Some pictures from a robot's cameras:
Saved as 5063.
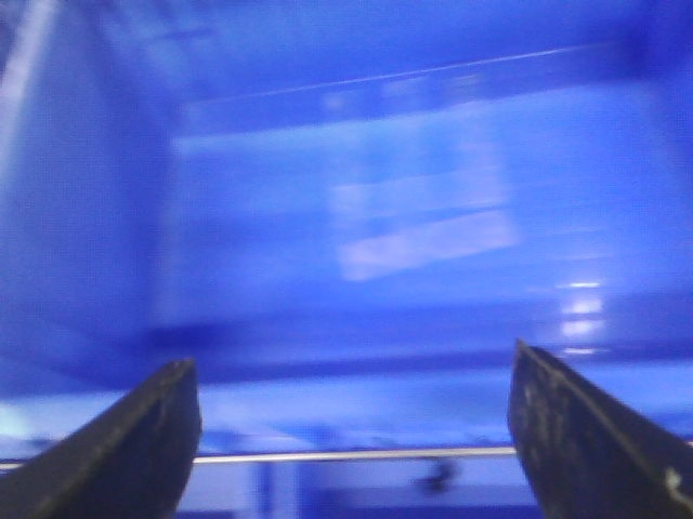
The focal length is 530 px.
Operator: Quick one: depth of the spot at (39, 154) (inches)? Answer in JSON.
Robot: {"value_in": 11.8}
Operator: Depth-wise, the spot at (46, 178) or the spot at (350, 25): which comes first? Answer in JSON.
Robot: {"value": "spot at (46, 178)"}
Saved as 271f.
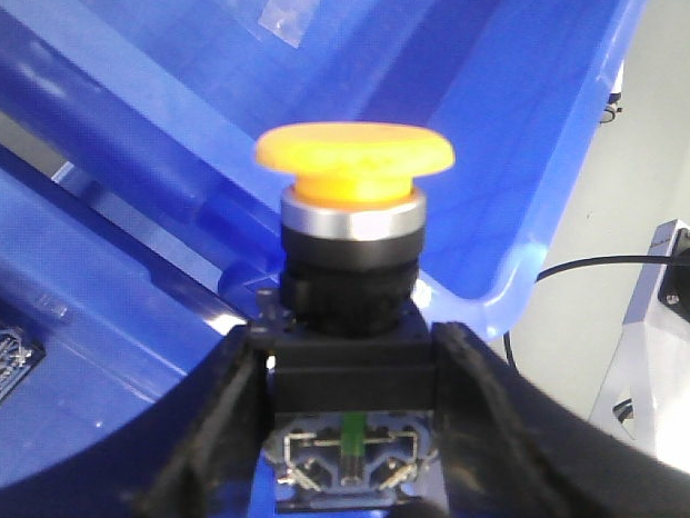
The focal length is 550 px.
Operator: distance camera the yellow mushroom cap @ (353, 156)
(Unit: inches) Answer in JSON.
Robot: {"value_in": 3.5}
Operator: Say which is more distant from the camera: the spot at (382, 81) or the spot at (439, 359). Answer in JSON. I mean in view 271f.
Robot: {"value": "spot at (382, 81)"}
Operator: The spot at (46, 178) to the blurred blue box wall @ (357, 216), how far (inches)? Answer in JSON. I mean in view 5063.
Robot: {"value_in": 8.0}
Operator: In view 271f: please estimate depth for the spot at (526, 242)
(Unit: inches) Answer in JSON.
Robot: {"value_in": 8.0}
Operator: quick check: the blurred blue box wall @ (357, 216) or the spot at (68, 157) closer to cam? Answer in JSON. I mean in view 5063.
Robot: {"value": "spot at (68, 157)"}
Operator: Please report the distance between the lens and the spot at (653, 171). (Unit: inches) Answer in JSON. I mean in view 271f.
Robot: {"value_in": 61.0}
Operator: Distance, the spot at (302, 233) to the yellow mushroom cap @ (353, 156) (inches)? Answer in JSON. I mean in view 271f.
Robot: {"value_in": 0.7}
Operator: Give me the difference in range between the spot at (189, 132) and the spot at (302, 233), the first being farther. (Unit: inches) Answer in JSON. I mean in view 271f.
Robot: {"value_in": 1.9}
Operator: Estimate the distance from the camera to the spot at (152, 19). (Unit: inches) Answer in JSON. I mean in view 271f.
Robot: {"value_in": 12.6}
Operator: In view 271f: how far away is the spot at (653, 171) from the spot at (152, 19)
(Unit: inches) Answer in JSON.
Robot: {"value_in": 62.1}
